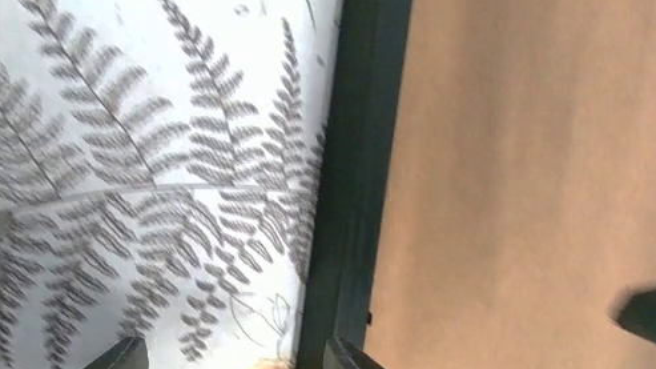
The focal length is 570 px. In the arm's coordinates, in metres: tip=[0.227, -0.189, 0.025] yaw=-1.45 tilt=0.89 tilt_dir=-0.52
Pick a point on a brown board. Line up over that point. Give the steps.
Brown board: pixel (596, 51)
Going straight down, the gripper lands at: (199, 326)
Offset right in the picture ≈ 0.203 m
Offset up in the picture ≈ 0.094 m
Picture right, in the arm's axes = (cos(yaw), sin(yaw)) = (cos(-1.45), sin(-1.45)) = (0.121, -0.993)
Picture up, in the arm's axes = (-sin(yaw), cos(yaw)) = (0.993, 0.121)
Move = offset right * picture right + offset up * picture up = 0.203 * (0.121, -0.993) + 0.094 * (0.993, 0.121) = (0.118, -0.190) m
New position = tip + move = (0.227, -0.189) + (0.118, -0.190) = (0.345, -0.379) m
Distance to move = sqrt(0.118^2 + (-0.190)^2) = 0.224 m
Lined up already (within 0.02 m)? 0.224 >= 0.02, so no
